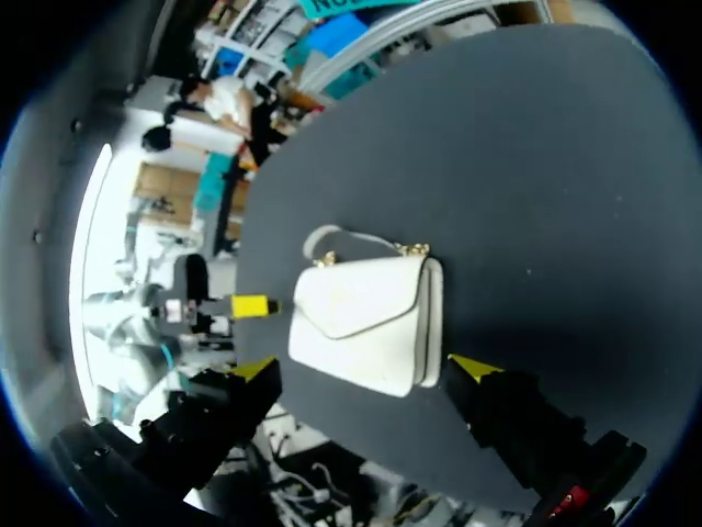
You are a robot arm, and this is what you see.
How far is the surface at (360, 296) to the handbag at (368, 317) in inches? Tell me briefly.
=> 0.9 inches or so.
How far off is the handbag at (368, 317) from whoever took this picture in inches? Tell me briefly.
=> Roughly 8.9 inches from the viewpoint.
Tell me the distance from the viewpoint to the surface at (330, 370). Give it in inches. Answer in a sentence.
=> The surface at (330, 370) sits about 9.8 inches away.
